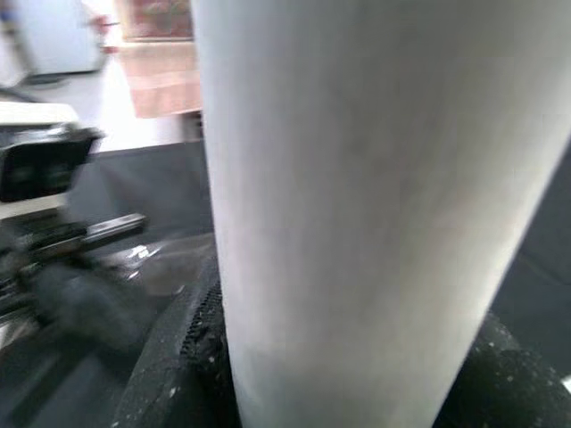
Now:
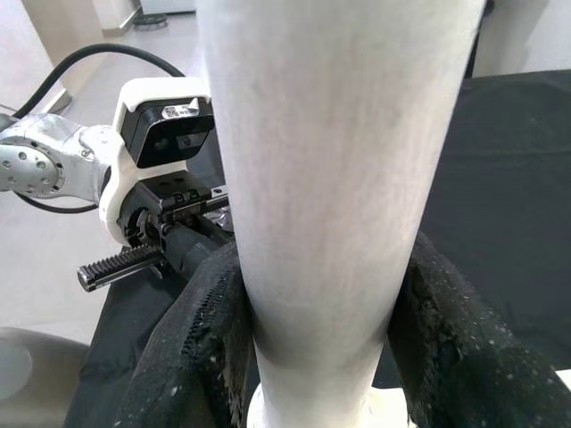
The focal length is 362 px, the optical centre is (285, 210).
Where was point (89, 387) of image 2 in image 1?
out of view
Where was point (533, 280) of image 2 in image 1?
hidden
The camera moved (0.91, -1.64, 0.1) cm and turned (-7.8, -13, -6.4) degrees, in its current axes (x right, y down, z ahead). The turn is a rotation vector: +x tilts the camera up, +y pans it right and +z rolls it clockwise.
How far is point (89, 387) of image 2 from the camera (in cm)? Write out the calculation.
Same point in image 1: out of view, so can't triangulate
Depth ≈ 21.7 cm
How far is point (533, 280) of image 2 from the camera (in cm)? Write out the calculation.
Same point in image 1: hidden, so can't triangulate
Depth ≈ 24.9 cm
